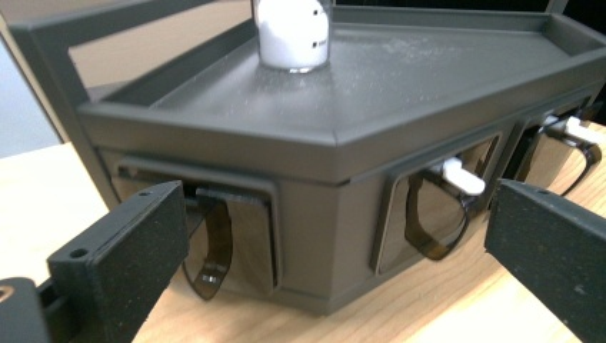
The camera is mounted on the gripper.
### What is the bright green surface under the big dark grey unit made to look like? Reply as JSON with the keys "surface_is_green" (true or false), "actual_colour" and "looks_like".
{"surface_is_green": false, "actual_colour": "light tan", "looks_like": "wood"}

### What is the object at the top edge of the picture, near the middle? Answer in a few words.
A white jar-like container

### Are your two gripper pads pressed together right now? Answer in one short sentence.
No, they are wide apart.

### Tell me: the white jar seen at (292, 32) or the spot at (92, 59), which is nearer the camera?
I'd say the white jar seen at (292, 32).

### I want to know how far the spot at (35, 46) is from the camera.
About 0.111 m from the camera.

